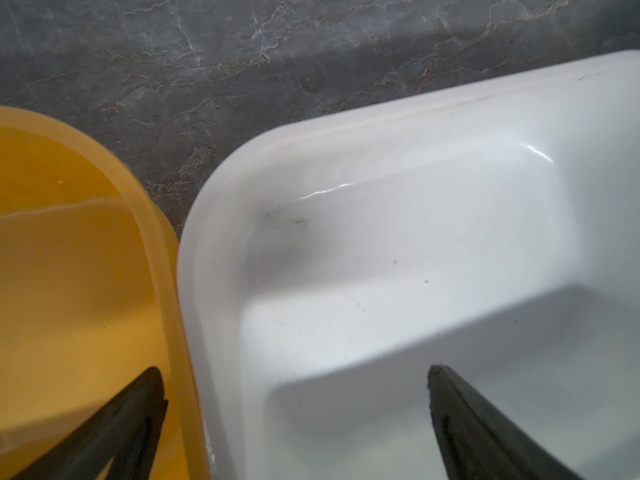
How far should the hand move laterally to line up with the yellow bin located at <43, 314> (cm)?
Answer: Roughly 12.4 cm to the left for the yellow bin located at <43, 314>.
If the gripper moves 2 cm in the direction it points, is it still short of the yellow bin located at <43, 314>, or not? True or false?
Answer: true
